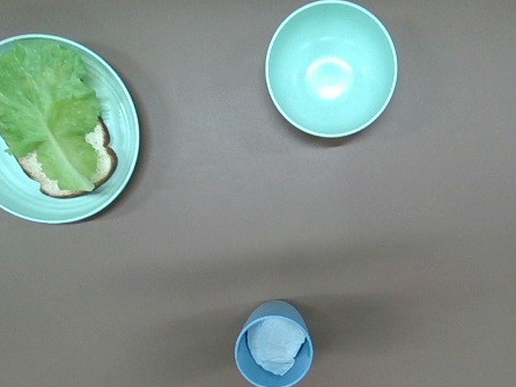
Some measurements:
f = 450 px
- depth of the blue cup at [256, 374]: 48.2 cm.
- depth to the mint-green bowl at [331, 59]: 48.8 cm.
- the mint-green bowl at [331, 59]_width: 13.5 cm.
